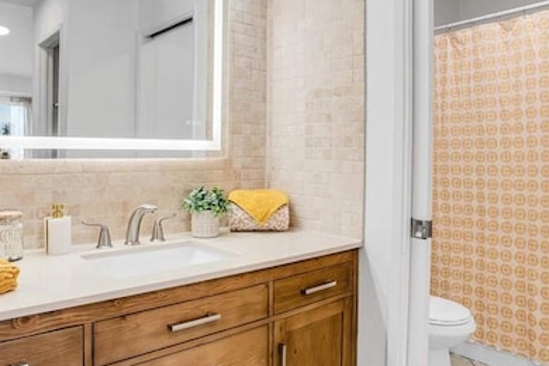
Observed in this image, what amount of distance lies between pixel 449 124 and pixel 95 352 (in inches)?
92.0

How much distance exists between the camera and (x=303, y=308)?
164 centimetres

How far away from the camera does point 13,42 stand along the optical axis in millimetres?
1499

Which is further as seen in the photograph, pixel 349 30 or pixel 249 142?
pixel 249 142

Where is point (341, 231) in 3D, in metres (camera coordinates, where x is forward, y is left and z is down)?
(1.94, -0.27, 0.20)

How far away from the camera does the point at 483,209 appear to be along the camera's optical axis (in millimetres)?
2677

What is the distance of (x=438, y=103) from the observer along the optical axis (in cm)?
281

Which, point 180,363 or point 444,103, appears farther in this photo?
point 444,103

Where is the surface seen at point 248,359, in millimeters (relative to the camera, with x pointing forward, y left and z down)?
(1487, 87, 559)

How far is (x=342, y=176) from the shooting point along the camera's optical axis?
191 centimetres

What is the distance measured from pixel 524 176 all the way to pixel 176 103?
186 centimetres

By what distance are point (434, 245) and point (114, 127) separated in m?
2.07

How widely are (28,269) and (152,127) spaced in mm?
766

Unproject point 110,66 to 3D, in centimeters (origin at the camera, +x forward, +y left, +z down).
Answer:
(175, 65, -46)

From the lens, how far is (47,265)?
140 centimetres

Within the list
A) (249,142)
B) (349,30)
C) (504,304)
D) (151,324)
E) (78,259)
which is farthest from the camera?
(504,304)

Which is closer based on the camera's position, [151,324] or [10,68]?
[151,324]

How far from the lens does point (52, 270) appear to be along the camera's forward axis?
1.33 m

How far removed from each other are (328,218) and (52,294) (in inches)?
46.4

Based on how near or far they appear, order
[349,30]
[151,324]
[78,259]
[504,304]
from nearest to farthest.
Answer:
[151,324] → [78,259] → [349,30] → [504,304]

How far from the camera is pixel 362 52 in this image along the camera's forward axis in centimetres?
181

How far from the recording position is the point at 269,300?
5.02ft

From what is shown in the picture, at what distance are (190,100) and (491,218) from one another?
1.80 meters
